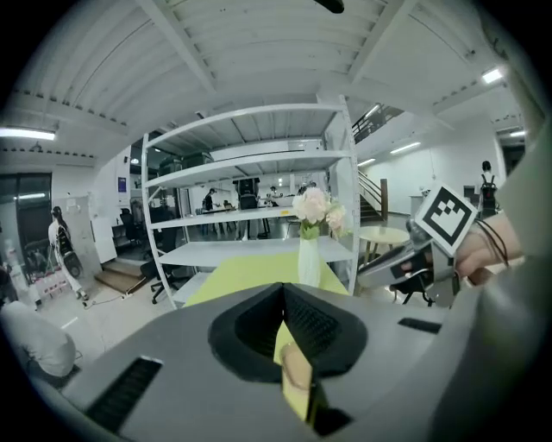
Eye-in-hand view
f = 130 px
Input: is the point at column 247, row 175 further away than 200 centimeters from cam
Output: no
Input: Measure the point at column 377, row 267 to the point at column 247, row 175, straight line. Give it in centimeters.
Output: 151.9 centimeters
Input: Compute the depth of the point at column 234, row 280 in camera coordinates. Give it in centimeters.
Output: 54.9 centimeters
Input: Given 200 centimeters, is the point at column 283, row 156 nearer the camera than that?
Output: yes
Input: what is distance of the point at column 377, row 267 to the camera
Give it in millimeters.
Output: 170 millimeters
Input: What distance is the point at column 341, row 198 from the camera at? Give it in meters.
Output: 1.324 meters
